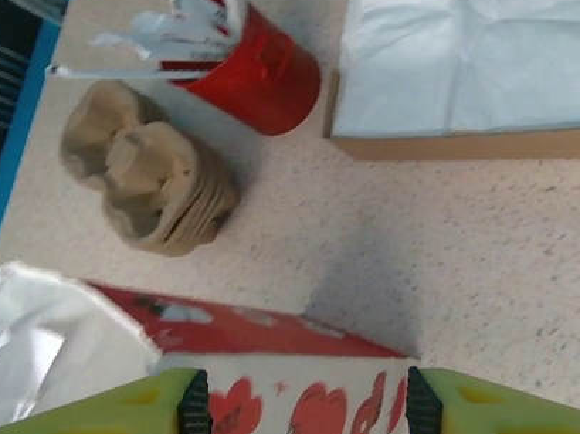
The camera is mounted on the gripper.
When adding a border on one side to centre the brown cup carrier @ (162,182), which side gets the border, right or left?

Left.

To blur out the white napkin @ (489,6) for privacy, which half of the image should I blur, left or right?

Right.

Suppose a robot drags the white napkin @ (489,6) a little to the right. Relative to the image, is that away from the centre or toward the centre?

Away from the centre.

